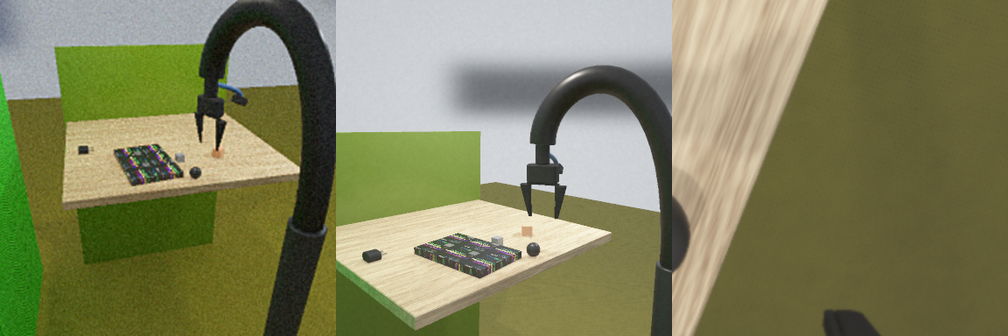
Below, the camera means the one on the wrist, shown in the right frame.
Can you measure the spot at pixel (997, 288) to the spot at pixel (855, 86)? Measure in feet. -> roughly 2.1 feet
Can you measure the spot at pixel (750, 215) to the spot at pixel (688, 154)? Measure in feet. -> roughly 3.5 feet
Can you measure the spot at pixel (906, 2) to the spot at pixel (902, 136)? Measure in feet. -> roughly 0.9 feet
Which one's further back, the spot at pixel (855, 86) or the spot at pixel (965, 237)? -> the spot at pixel (965, 237)
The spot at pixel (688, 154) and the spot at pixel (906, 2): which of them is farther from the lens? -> the spot at pixel (906, 2)
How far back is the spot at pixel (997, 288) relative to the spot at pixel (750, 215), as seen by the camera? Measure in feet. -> roughly 0.9 feet
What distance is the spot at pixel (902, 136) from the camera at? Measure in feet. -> roughly 4.3 feet
